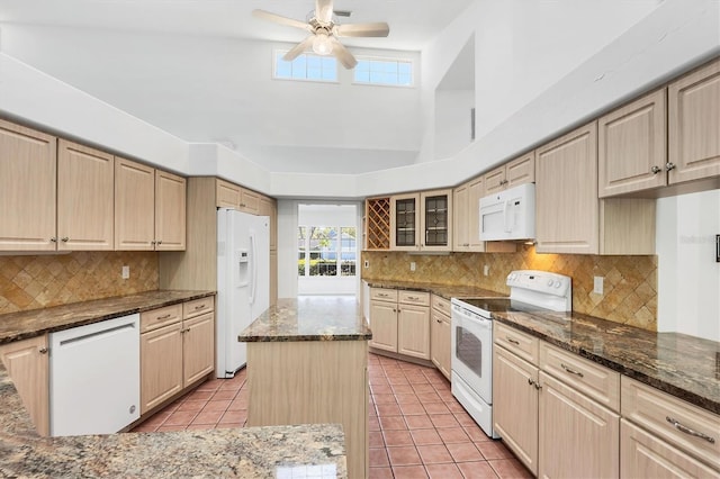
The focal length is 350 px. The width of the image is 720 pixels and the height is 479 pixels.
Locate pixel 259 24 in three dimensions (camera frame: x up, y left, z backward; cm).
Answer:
(288, 135, -464)

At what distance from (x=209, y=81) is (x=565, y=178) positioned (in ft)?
15.7

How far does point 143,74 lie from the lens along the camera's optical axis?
4832 millimetres

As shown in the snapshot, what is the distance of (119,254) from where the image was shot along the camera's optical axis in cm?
326

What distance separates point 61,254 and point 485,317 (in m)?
3.27

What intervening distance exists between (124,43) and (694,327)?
6.55 meters

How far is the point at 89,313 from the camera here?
236 cm

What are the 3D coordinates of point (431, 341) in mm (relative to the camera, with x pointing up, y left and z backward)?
(-1134, -796, -3873)

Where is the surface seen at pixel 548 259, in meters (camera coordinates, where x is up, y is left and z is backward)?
(-0.16, -1.52, -2.81)

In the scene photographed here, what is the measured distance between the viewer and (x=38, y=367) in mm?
1916

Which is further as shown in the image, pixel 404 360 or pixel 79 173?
pixel 404 360

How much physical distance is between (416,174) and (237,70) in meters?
3.01

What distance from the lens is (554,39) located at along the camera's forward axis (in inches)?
100.0

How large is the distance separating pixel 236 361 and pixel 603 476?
3275 millimetres

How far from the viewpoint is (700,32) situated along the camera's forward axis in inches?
50.9

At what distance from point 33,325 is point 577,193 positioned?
10.6ft

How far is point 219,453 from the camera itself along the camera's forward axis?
2.28ft

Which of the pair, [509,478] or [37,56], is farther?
[37,56]

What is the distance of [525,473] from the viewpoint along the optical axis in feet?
6.91

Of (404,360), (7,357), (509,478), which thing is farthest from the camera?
(404,360)

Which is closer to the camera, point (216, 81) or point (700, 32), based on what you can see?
point (700, 32)

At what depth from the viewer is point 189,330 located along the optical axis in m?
3.20

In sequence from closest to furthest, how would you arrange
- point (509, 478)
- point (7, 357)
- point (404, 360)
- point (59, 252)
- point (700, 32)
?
point (700, 32), point (7, 357), point (509, 478), point (59, 252), point (404, 360)
